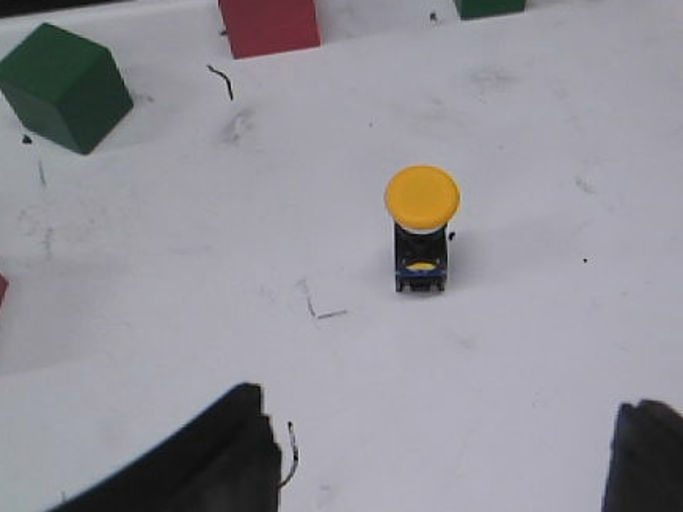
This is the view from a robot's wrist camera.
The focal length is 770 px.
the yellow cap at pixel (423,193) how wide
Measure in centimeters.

3.7

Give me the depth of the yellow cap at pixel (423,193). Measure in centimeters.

38.2

